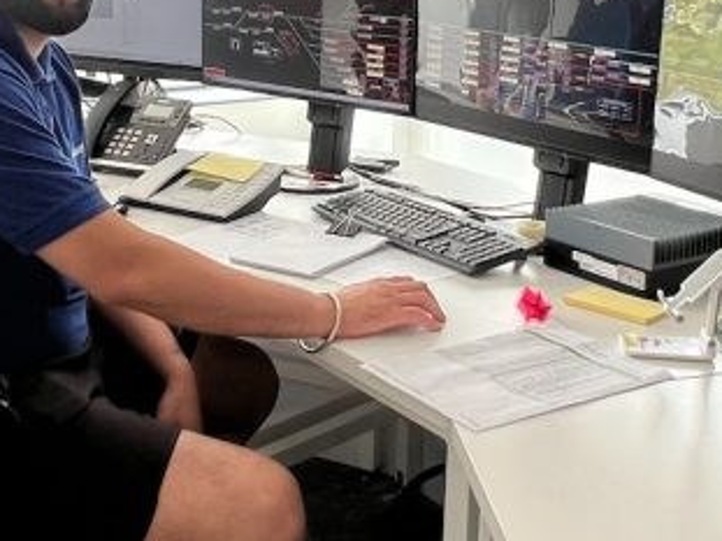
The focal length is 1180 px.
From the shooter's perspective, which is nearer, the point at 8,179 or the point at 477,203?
the point at 8,179

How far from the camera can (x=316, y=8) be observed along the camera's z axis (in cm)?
233

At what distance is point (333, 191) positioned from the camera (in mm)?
2359

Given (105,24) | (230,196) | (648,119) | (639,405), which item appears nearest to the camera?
(639,405)

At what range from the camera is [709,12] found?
5.50 feet

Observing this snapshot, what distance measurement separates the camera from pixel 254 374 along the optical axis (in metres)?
2.19

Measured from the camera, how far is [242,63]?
248cm

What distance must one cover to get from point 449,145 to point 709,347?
349cm

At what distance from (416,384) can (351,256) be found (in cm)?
51

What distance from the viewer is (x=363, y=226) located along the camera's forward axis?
206 centimetres

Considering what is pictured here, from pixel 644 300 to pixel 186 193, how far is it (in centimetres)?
92

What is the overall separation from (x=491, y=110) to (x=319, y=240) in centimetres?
39

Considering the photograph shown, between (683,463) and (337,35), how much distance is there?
4.29 ft

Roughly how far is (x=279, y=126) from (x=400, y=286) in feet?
12.6

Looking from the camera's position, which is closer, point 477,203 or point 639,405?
point 639,405

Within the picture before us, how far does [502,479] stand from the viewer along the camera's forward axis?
121 centimetres

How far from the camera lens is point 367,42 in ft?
7.46

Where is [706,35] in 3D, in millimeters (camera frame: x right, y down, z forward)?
(500, -339, 1683)

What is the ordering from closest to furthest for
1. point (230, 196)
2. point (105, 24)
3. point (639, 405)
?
point (639, 405)
point (230, 196)
point (105, 24)

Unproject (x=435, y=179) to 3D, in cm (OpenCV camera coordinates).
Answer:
(16, -19, 251)

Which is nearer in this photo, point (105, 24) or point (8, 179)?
point (8, 179)

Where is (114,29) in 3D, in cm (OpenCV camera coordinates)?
(-56, -55, 266)

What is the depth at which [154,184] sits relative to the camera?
228 cm
